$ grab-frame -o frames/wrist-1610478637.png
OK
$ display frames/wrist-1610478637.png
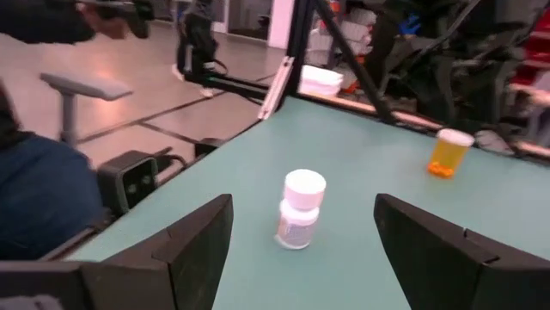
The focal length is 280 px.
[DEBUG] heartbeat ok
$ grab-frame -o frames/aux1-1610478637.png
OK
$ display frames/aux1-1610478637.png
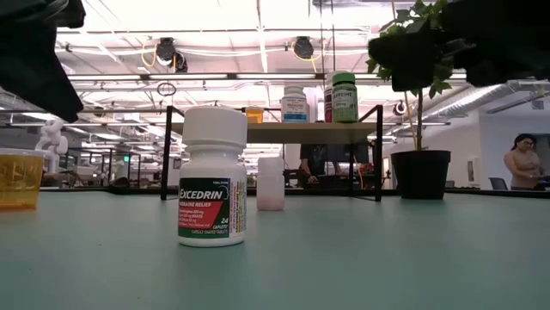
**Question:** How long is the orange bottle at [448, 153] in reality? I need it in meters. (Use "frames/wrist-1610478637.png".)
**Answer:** Best guess, 0.075 meters.

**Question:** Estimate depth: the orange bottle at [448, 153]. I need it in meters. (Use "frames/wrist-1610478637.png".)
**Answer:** Somewhere near 0.410 meters.

